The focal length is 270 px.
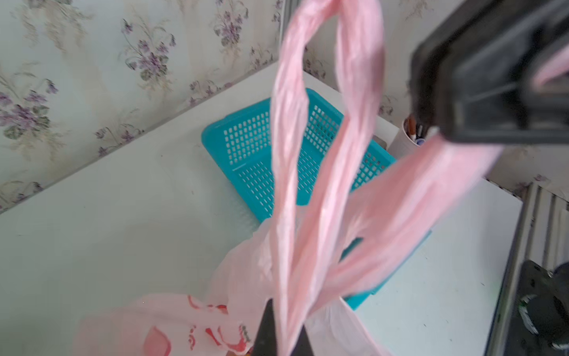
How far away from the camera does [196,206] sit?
49.5cm

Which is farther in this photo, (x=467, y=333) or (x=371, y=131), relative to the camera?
(x=467, y=333)

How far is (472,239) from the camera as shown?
0.53 meters

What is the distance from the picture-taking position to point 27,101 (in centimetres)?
41.5

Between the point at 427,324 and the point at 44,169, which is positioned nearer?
the point at 427,324

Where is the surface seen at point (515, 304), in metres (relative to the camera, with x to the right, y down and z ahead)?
(0.385, 0.196, 0.458)

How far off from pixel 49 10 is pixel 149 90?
0.21 meters

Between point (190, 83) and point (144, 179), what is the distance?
266 mm

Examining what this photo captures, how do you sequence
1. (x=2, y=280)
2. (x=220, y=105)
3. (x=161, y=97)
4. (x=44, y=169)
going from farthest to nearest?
(x=220, y=105) > (x=161, y=97) > (x=44, y=169) > (x=2, y=280)

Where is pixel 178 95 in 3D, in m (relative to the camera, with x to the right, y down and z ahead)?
(-0.260, -0.191, 0.640)

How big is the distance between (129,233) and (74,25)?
0.33 metres

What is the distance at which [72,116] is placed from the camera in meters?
0.48

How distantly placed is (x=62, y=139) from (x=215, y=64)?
36.8cm

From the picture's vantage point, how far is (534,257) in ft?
1.71

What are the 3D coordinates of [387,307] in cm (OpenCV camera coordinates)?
(16.4, 19.2, 43.7)

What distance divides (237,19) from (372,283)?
71.3 centimetres

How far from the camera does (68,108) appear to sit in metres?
0.47

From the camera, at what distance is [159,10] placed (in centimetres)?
50.1

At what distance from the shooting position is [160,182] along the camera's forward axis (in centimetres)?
51.3

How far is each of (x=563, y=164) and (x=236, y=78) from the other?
0.81 meters

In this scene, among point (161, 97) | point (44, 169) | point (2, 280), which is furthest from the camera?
point (161, 97)

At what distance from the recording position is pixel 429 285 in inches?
18.33

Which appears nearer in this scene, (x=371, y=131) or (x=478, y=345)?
(x=371, y=131)
